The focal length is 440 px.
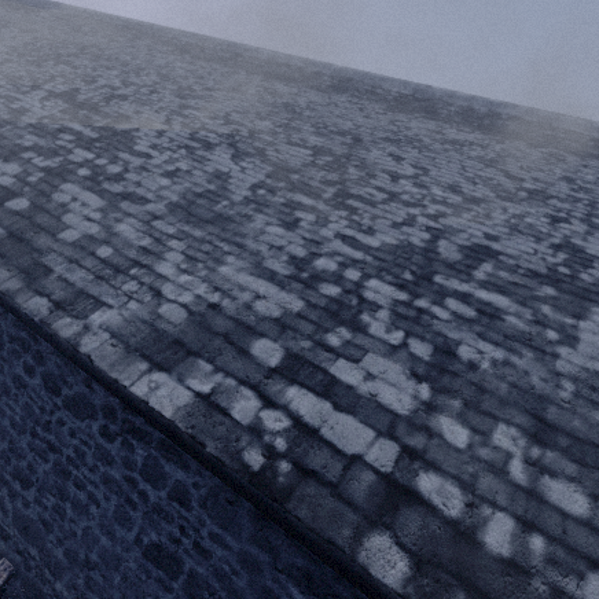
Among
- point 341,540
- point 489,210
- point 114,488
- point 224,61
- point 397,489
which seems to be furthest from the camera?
point 224,61

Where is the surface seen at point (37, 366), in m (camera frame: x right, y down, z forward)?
(-2.89, 0.71, 4.88)

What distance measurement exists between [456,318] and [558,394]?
3.74ft

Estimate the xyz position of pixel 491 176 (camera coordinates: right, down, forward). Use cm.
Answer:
(318, -207, 721)

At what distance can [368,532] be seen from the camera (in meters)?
3.40

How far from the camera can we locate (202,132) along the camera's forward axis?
802cm

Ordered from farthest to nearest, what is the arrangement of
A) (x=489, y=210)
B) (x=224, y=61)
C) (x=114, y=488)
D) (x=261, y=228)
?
(x=224, y=61), (x=489, y=210), (x=261, y=228), (x=114, y=488)

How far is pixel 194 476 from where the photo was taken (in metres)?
4.03

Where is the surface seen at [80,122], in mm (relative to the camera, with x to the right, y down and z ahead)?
(-4229, -3420, 8021)

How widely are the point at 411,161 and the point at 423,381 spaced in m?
4.62

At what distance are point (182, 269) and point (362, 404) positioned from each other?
2.64 metres

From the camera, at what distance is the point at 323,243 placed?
573 cm

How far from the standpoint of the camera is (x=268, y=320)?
4724 mm

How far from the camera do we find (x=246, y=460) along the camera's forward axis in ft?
12.2

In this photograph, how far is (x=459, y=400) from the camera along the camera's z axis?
4148mm

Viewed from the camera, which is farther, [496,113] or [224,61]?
[224,61]

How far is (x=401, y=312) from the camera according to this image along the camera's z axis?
488cm

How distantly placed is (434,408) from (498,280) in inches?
81.4

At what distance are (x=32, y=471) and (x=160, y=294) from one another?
89.0 inches

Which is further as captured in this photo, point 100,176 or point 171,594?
point 100,176

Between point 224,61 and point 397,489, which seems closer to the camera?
point 397,489

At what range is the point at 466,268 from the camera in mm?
5461

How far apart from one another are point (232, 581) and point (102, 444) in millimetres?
1752
